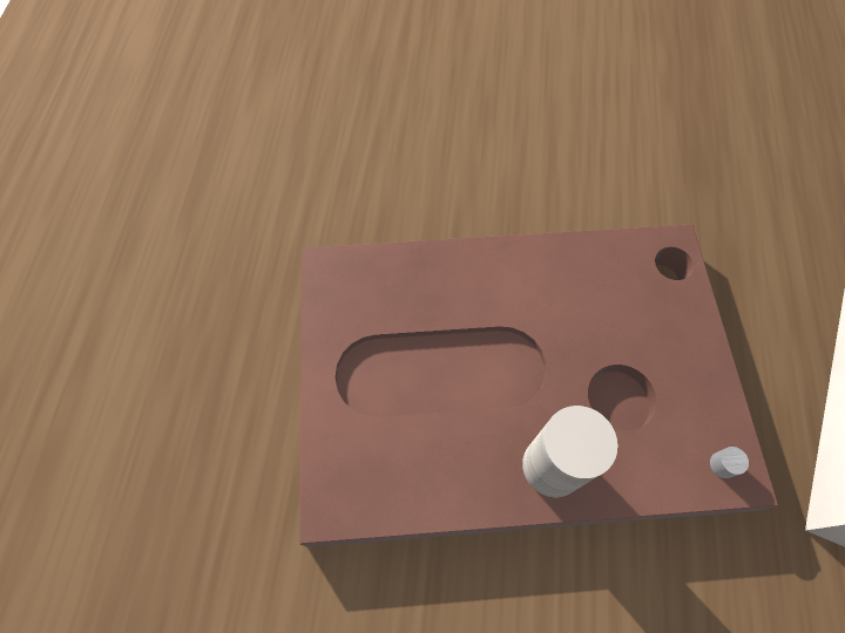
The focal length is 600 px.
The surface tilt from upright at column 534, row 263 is 90 deg.
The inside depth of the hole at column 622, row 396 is 10 millimetres.
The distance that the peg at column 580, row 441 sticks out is 51 millimetres.
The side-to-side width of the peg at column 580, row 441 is 28 millimetres.
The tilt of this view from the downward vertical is 24 deg.
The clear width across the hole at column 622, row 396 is 33 millimetres.
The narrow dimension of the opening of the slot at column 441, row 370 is 42 millimetres.
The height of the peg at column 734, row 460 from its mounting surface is 11 millimetres.
